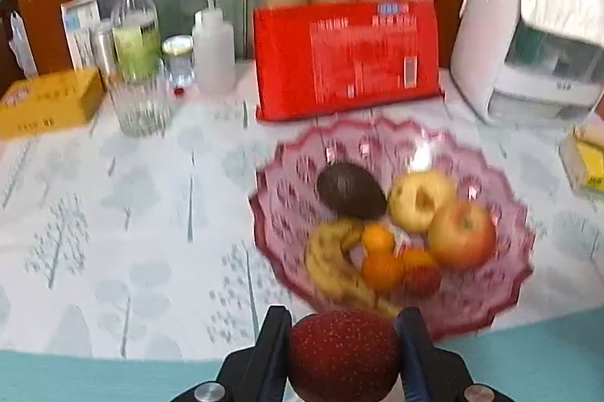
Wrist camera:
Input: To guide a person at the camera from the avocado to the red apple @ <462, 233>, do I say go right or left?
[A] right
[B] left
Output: A
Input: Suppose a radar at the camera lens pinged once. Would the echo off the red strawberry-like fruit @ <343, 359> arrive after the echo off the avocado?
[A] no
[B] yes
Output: A
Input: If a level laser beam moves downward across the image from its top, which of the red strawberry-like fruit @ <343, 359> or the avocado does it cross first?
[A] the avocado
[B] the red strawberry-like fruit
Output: A
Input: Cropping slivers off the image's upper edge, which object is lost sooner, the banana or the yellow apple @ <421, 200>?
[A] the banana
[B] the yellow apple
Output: B
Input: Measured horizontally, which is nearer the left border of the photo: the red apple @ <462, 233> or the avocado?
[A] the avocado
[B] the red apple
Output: A
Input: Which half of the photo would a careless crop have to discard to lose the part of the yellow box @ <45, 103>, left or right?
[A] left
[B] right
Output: A
